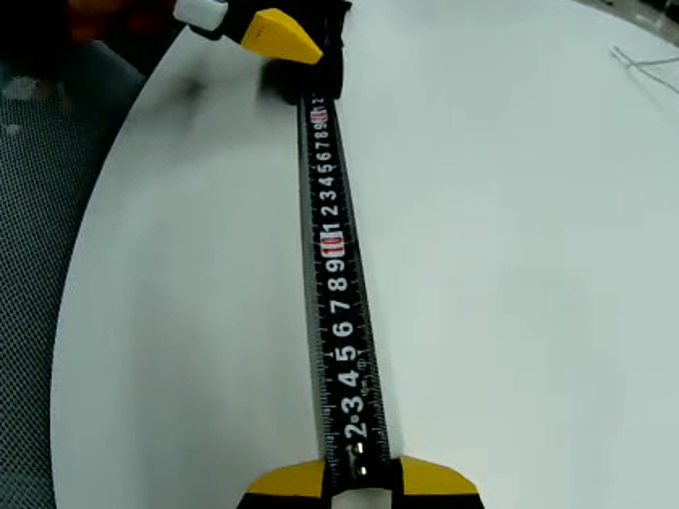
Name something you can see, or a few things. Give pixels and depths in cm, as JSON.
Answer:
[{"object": "numbered blade", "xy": [335, 285], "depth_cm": 13.7}, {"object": "case", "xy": [330, 71], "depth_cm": 21.4}]

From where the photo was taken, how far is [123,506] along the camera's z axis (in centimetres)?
10.7

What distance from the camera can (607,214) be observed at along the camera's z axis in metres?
0.15

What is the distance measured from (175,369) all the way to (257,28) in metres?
0.20

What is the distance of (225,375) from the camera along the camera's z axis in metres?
0.14

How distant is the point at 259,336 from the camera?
141 millimetres

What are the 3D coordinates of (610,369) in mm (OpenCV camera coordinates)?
(123, 49, 113)

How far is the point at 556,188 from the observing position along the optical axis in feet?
0.53

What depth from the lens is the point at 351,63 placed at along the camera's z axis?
23.2 cm

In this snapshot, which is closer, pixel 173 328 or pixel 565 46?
pixel 173 328

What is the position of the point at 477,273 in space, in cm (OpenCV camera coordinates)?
(6.1, 0.8, 14.3)

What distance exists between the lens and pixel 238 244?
0.542 ft

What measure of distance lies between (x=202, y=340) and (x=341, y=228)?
0.265 feet

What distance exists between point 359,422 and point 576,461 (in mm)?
96

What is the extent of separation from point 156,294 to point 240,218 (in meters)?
0.06

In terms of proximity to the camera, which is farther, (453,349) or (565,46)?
(565,46)

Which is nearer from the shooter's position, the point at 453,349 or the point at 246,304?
the point at 453,349

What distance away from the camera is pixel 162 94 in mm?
260
